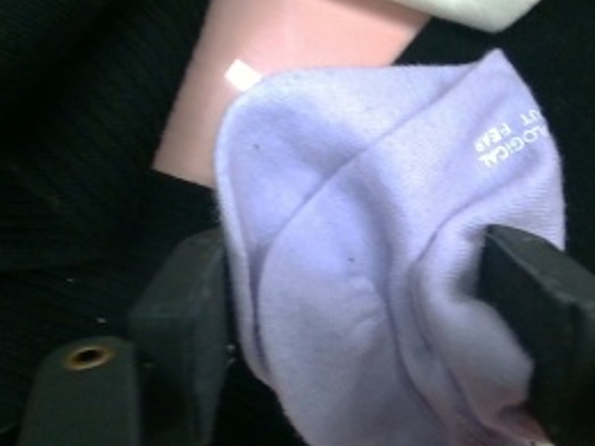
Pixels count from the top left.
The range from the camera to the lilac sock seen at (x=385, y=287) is nine centimetres.
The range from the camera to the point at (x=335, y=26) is twelve centimetres.
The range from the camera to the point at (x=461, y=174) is ten centimetres.
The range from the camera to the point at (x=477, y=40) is ten centimetres.
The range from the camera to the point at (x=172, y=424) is seven centimetres.
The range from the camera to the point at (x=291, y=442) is nine centimetres.
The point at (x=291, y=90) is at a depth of nine centimetres.
